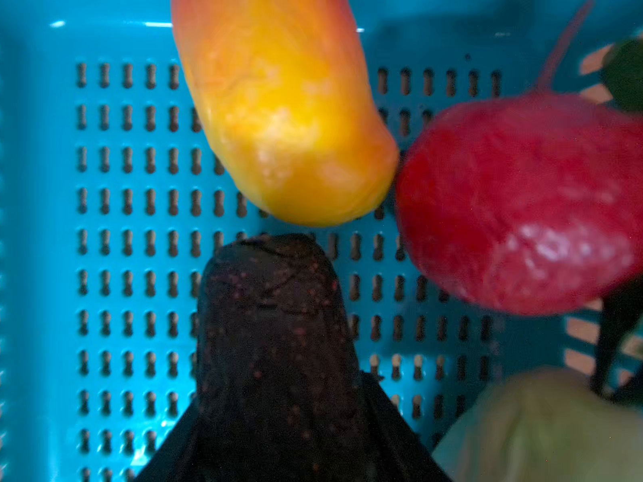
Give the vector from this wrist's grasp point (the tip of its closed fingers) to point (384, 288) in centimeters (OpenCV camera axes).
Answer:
(3.6, -3.0, 1.7)

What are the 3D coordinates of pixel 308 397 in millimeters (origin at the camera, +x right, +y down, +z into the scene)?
(-3, 31, 59)

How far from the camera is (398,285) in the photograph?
11.5 centimetres

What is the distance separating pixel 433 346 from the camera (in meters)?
0.115

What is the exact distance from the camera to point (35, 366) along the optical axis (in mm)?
94

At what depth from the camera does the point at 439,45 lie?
0.107m

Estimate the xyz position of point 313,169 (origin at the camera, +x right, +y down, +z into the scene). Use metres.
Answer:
(-0.002, -0.016, 0.065)

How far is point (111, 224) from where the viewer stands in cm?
9.8

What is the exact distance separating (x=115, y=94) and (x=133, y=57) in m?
0.015

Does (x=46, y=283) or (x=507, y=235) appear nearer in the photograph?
(x=507, y=235)

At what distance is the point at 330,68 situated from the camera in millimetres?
60

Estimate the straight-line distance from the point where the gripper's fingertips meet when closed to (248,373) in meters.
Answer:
0.041

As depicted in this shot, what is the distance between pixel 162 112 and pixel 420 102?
10.1 centimetres

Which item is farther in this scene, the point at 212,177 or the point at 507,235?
the point at 212,177

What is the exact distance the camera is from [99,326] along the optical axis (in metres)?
0.100

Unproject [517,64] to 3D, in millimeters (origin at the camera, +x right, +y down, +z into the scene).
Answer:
(74, -63, 110)

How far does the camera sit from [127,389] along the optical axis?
0.338ft

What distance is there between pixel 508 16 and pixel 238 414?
0.147 metres

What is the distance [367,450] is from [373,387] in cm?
1.6

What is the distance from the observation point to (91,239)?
97 millimetres

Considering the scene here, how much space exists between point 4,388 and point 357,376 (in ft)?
0.410

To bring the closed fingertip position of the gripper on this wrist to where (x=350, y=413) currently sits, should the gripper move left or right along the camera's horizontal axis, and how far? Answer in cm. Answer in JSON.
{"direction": "right", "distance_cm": 1.8}

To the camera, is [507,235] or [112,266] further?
[112,266]

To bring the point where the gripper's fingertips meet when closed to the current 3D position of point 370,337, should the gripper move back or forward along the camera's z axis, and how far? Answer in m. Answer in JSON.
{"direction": "forward", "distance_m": 0.017}

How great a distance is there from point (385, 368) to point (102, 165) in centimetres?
13.7
